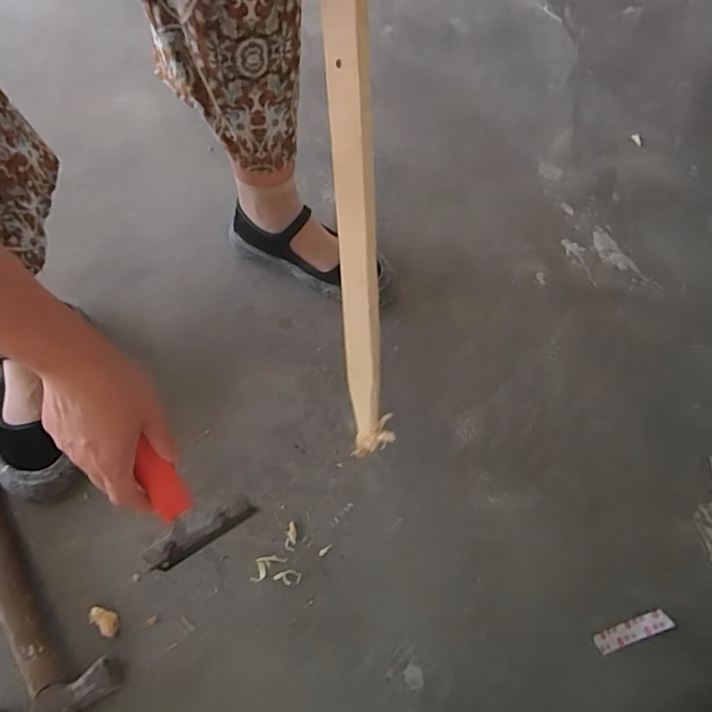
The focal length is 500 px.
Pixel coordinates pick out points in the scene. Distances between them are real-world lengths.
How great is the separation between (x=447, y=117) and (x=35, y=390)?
2.512 feet

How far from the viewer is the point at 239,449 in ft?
1.845

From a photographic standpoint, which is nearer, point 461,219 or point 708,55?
point 461,219

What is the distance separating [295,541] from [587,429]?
35.9cm

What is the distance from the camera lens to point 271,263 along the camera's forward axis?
68.9 centimetres

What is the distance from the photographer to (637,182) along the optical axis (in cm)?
78.7

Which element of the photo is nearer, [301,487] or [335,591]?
[335,591]

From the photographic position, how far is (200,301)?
683mm

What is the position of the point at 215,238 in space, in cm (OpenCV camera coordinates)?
(-20.8, -17.4, 74.1)

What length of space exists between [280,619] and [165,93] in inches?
36.83

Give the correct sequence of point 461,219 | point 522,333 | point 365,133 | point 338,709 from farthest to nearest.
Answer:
point 461,219, point 522,333, point 338,709, point 365,133

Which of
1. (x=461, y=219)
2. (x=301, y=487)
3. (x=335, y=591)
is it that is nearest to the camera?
(x=335, y=591)

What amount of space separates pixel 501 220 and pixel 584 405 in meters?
0.311

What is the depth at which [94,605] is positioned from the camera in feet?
1.571

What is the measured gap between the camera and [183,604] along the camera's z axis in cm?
48.1

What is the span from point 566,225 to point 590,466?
375mm

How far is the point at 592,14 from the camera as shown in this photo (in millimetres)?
1051

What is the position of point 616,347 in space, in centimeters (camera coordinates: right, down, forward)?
(33.5, -1.1, 64.6)

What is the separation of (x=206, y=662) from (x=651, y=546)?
1.499 ft

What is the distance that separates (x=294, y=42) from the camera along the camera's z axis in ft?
1.597

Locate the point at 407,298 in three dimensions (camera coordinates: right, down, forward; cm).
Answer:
(7.0, -7.8, 67.9)

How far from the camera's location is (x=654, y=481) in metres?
0.562

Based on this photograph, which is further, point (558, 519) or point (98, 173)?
point (98, 173)
